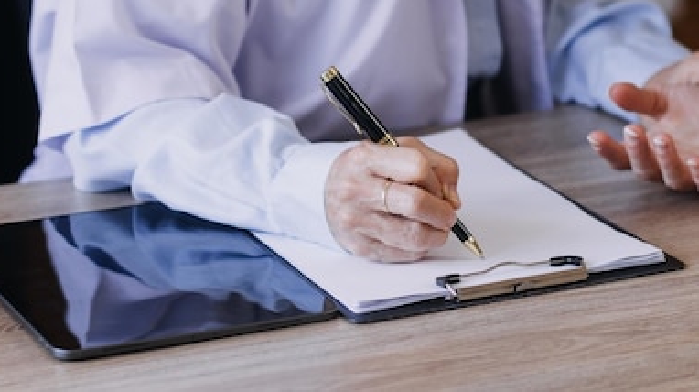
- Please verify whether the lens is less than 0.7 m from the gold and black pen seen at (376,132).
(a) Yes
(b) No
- b
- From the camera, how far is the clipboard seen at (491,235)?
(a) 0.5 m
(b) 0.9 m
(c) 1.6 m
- c
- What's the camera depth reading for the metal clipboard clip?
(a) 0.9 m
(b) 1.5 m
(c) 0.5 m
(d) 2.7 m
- b
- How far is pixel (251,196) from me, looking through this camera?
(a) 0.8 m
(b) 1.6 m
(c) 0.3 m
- b
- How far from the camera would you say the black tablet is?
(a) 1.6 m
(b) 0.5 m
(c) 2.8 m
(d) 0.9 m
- a
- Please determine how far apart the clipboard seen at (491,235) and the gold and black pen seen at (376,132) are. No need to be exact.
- 0.1 m
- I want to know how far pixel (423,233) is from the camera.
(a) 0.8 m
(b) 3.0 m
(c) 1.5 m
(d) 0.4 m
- c
